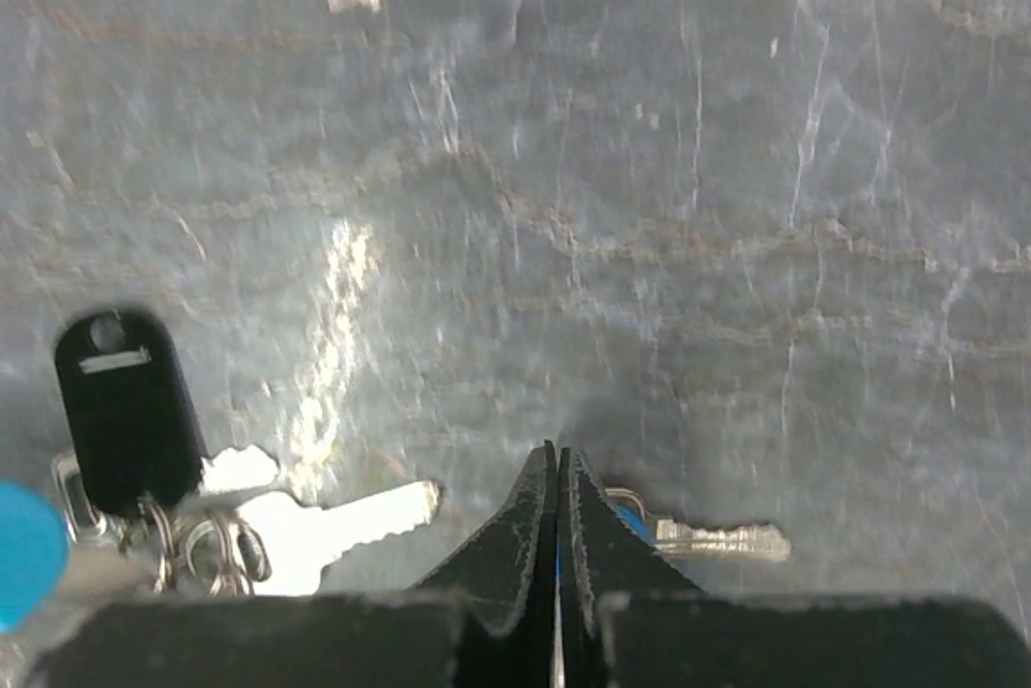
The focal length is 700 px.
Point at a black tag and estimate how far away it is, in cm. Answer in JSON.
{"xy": [133, 425], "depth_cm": 15.6}
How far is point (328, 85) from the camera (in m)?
0.150
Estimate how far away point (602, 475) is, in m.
0.160
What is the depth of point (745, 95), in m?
0.147
